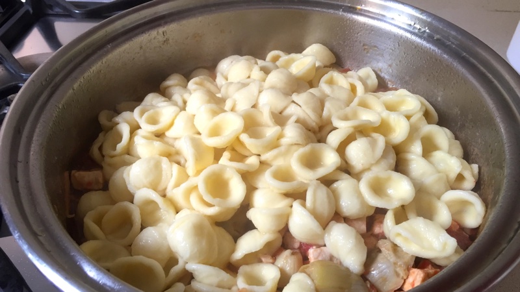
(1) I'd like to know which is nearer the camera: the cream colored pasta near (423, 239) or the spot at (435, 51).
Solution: The cream colored pasta near (423, 239) is closer to the camera.
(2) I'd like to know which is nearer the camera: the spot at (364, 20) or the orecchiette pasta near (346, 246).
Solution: The orecchiette pasta near (346, 246) is closer to the camera.
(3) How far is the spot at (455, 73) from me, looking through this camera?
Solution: I'd say 302 mm.
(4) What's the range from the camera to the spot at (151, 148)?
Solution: About 287 mm.
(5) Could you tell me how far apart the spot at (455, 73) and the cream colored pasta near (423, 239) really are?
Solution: They're about 83 mm apart.
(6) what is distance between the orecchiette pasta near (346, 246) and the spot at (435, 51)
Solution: Looks like 107 mm.
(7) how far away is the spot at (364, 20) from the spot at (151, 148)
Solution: Roughly 122 mm.
